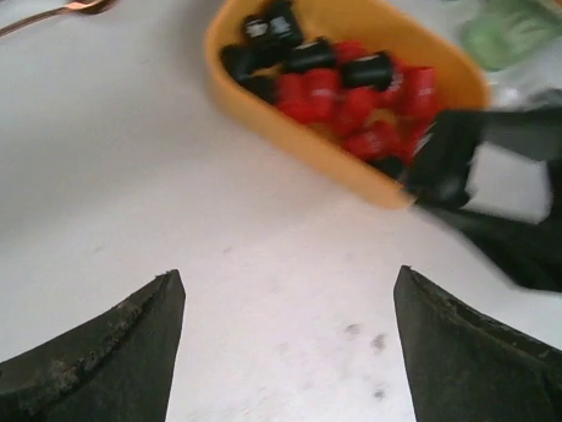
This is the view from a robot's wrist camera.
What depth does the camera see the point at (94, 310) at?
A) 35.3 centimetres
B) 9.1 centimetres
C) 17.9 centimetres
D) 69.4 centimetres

A)

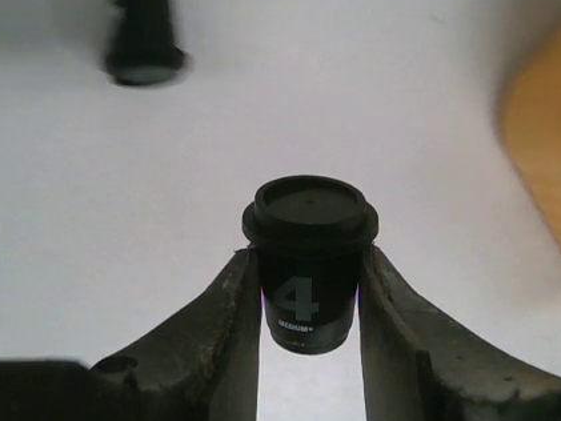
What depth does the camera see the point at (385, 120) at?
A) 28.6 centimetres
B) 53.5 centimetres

A)

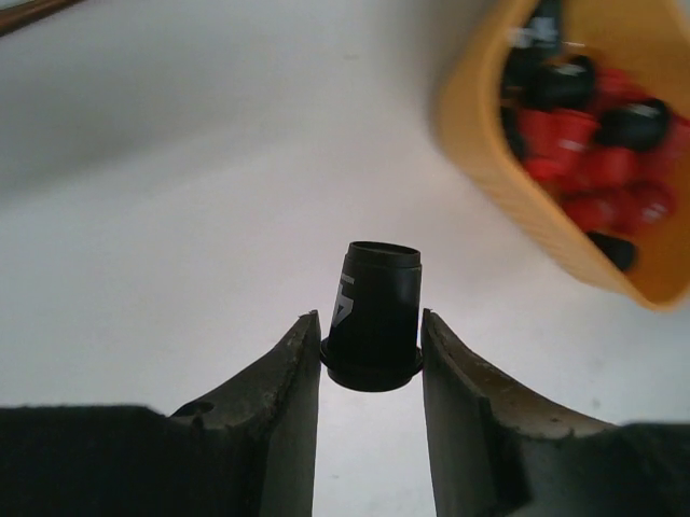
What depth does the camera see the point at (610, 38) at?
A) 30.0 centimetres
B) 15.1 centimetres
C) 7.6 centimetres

A)

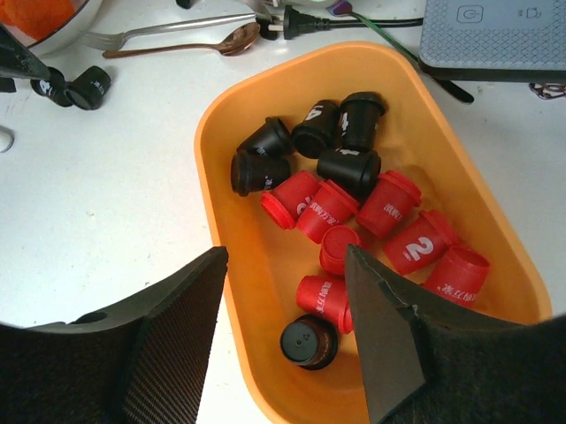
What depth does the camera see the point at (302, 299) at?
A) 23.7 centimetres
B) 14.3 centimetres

A)

